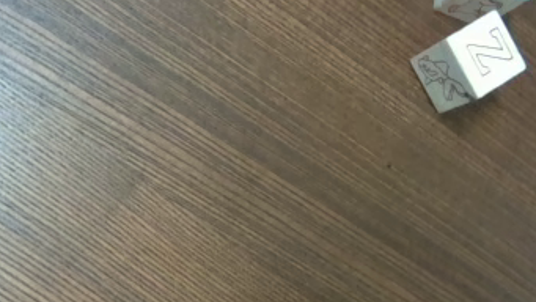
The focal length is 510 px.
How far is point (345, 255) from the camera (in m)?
0.241
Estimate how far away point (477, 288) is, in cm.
25.3
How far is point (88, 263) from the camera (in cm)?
22.0
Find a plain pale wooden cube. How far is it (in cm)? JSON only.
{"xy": [473, 62], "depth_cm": 22.4}
